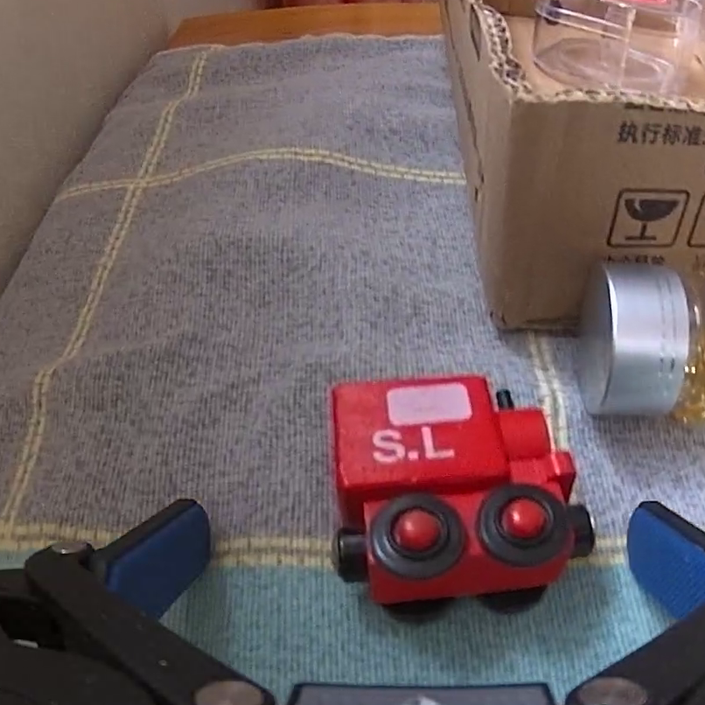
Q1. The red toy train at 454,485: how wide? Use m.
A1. About 0.049 m across.

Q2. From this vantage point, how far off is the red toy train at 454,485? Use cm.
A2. Approximately 13.1 cm.

